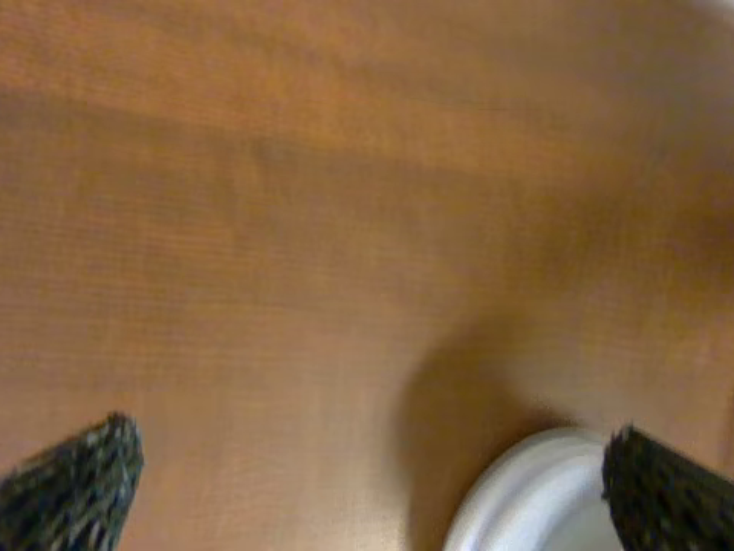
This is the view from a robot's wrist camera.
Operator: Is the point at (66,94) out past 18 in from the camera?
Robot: No
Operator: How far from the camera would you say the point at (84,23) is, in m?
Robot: About 0.200 m
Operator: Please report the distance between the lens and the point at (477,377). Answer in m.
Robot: About 0.278 m
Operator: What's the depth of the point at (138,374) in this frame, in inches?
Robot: About 8.3 in
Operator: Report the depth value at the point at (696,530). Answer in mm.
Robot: About 70 mm
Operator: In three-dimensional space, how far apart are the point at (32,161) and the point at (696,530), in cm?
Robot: About 23.2 cm
